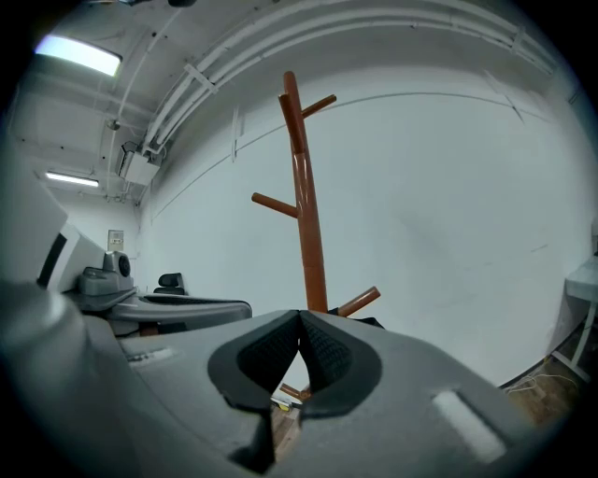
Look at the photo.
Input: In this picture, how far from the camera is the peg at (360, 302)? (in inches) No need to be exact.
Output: 7 inches
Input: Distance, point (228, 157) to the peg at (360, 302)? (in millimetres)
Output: 1329 millimetres
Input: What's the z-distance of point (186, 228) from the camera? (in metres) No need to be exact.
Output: 1.21 metres
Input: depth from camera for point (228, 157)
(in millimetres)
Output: 1009 millimetres
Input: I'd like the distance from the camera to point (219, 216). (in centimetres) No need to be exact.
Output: 99 centimetres
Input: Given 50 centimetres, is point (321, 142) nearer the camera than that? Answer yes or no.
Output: no
